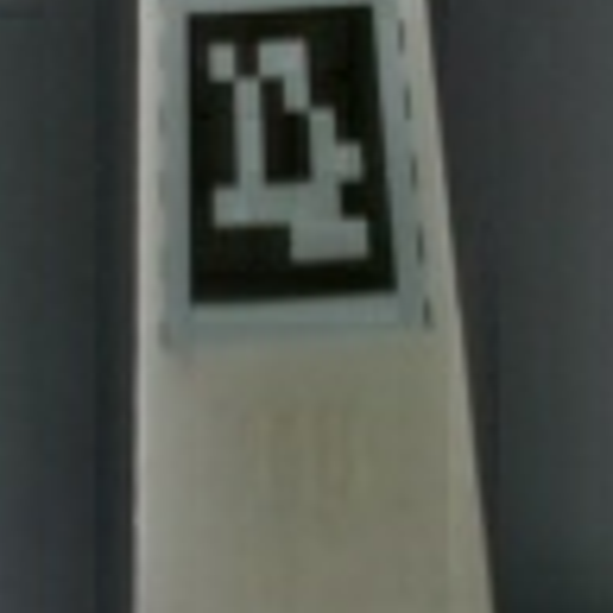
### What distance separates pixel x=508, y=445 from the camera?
36.3 cm.

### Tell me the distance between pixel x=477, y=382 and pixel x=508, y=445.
2.9 cm.

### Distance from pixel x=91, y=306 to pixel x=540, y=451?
16.7 cm.

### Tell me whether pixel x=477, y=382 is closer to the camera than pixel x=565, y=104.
No.

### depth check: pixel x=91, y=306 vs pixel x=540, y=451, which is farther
Pixel x=540, y=451.

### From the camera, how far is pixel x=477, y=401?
34.8 cm.

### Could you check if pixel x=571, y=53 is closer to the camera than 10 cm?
No.

